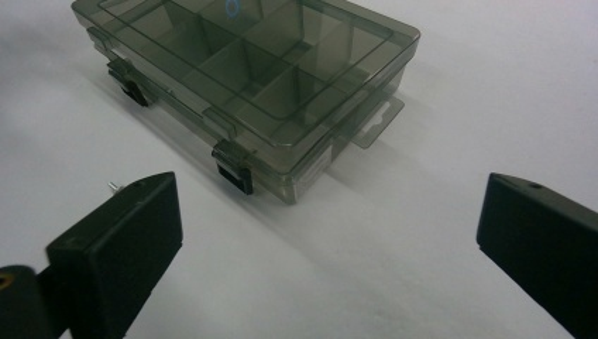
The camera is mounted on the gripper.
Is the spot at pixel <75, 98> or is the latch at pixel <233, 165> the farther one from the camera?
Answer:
In terms of distance to the camera, between the spot at pixel <75, 98> and the latch at pixel <233, 165> the larger belongs to the spot at pixel <75, 98>.
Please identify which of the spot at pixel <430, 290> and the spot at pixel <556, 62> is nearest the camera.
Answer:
Of the spot at pixel <430, 290> and the spot at pixel <556, 62>, the lower depth value goes to the spot at pixel <430, 290>.
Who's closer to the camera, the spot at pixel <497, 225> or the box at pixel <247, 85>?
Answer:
Of the box at pixel <247, 85> and the spot at pixel <497, 225>, the one nearer the lens is the spot at pixel <497, 225>.
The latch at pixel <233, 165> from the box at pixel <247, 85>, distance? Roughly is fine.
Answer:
Going straight from the latch at pixel <233, 165> to the box at pixel <247, 85> covers 0.09 metres.
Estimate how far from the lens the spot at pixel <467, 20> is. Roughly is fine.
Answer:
The estimated depth of the spot at pixel <467, 20> from the camera is 0.27 metres.
